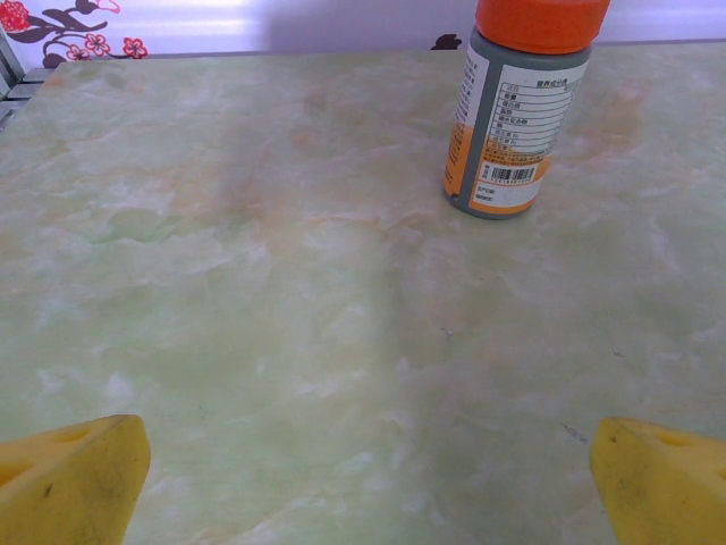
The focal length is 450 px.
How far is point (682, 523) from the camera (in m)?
0.069
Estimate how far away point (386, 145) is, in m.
0.294
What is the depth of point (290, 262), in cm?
22.4
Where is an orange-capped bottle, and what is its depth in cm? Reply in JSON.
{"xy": [528, 56], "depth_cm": 18.1}
